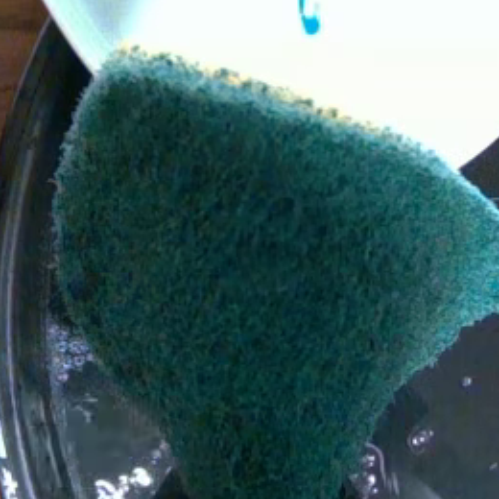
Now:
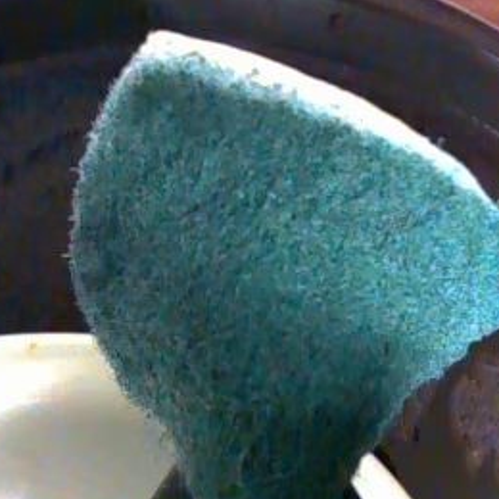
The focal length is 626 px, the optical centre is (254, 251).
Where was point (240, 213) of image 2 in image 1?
moved
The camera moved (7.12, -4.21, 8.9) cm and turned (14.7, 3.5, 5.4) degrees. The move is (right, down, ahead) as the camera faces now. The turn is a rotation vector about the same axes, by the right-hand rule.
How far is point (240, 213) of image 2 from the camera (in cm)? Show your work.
Match in image 1: it moved, so can't triangulate
Estimated depth ≈ 6.8 cm
